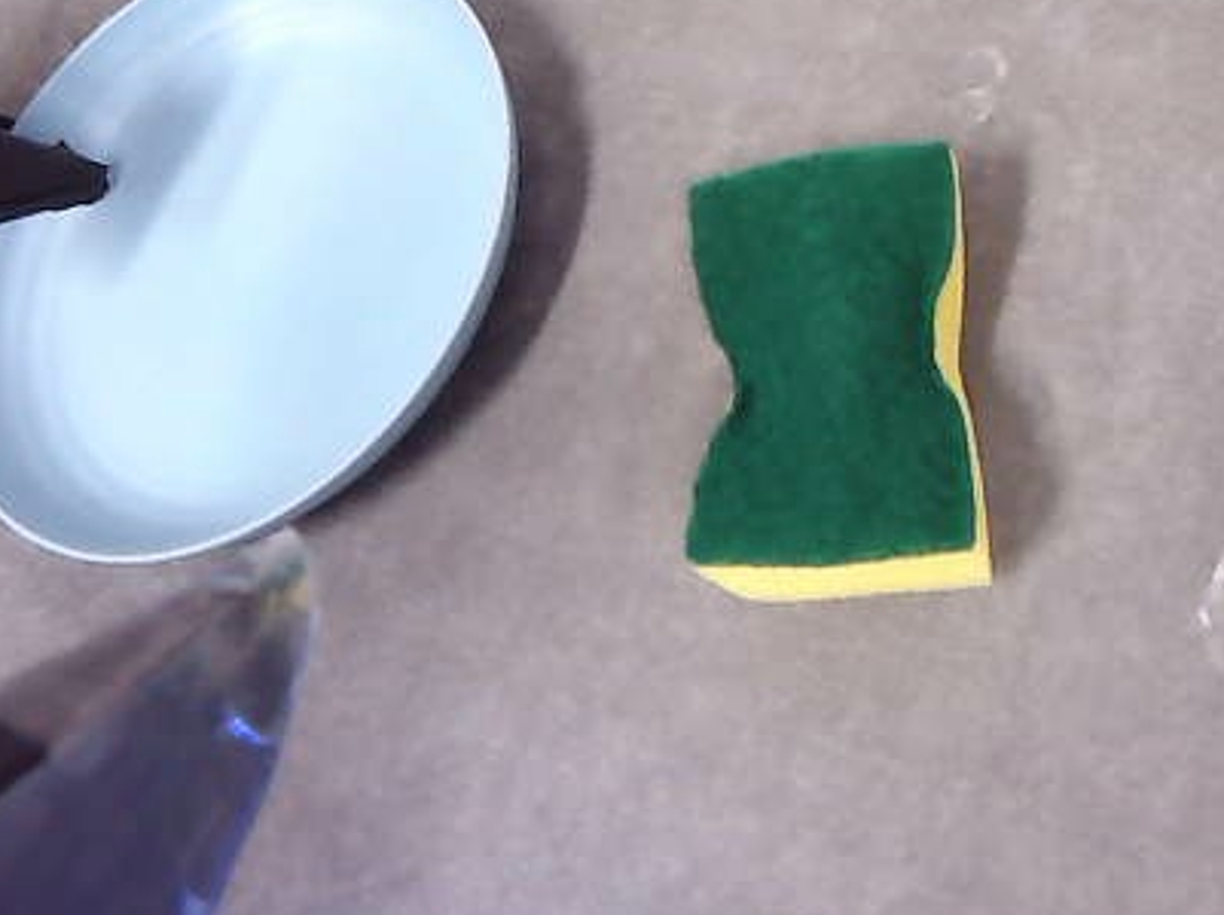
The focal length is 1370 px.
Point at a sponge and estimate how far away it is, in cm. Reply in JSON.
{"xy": [840, 486], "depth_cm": 30.0}
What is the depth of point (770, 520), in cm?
30.2
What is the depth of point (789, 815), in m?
0.314
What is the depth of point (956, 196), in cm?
32.3
